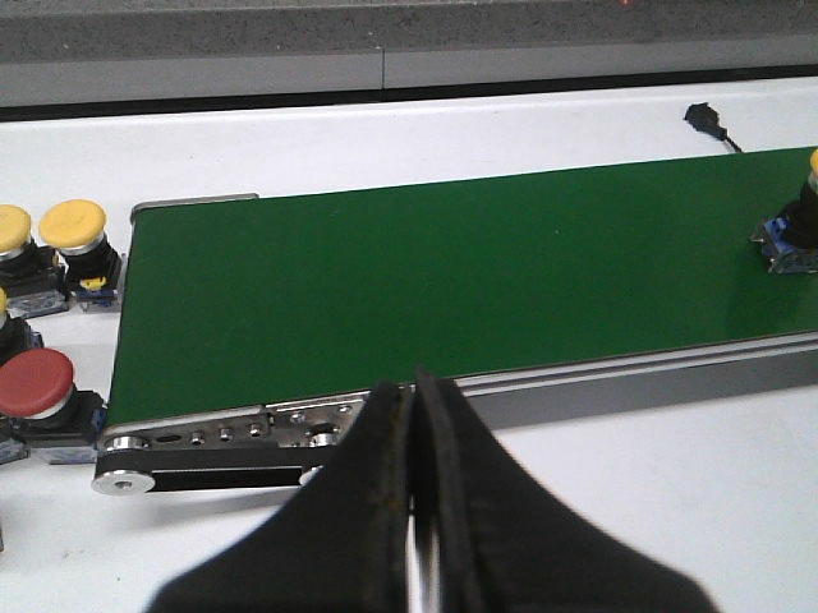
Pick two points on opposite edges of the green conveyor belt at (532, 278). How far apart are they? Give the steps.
Real size ≈ 37.9 cm
Endpoints: (123, 317), (761, 257)
Size in pixels = √((761 - 123)² + (317 - 257)²) = 641 px
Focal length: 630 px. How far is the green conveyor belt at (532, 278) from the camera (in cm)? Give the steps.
Depth = focal length · real size / size in pixels = 630 · 37.9 / 641 = 37.2 cm
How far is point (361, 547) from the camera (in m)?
0.064
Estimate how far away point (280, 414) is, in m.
0.320
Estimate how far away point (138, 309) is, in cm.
35.1
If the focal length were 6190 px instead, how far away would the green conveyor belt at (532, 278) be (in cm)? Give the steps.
Depth = focal length · real size / size in pixels = 6190 · 37.9 / 641 = 366.0 cm
